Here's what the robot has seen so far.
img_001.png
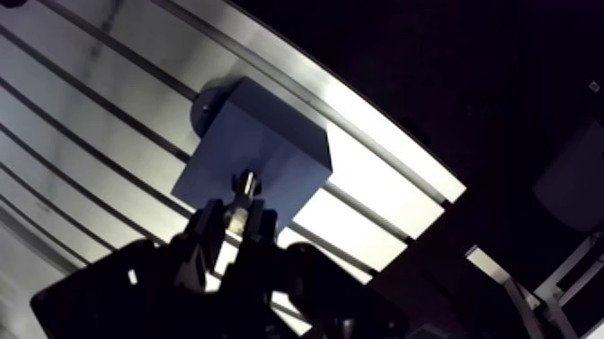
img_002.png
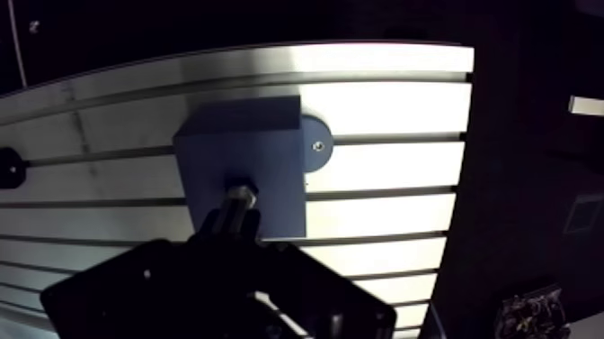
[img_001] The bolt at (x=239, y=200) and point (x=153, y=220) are 0.17 m apart.
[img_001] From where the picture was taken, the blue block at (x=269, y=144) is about 0.19 m away.
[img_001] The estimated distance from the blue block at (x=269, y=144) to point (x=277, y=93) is 0.07 m.
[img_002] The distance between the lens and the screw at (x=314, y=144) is 0.25 m.
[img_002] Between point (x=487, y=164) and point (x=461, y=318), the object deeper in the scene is point (x=461, y=318).
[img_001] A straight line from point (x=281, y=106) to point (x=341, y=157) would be 0.07 m long.
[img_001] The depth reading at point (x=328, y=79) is 0.24 m.
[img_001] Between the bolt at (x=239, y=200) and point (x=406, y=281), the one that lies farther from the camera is point (x=406, y=281).
